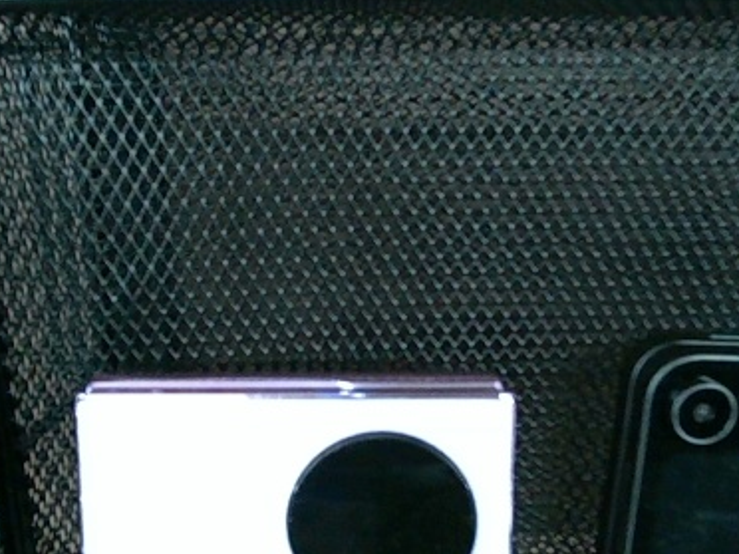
How much more distant from the viewpoint is point <652, 402> than point <680, 8>?
[a] 2.5 centimeters
[b] 1.3 centimeters
[c] 0.7 centimeters

[a] 2.5 centimeters

which is nearer, the rack seen at <314, 161> or point <366, 501>
[a] the rack seen at <314, 161>
[b] point <366, 501>

[b] point <366, 501>

Please report the distance between the lens and point <565, 132>.
[a] 56.7 centimeters
[b] 26.7 centimeters

[b] 26.7 centimeters

When you look at this picture and think about how far things are from the camera, which would you say is nearer, point <640, 447> or point <64, 485>?
[a] point <640, 447>
[b] point <64, 485>

[a] point <640, 447>

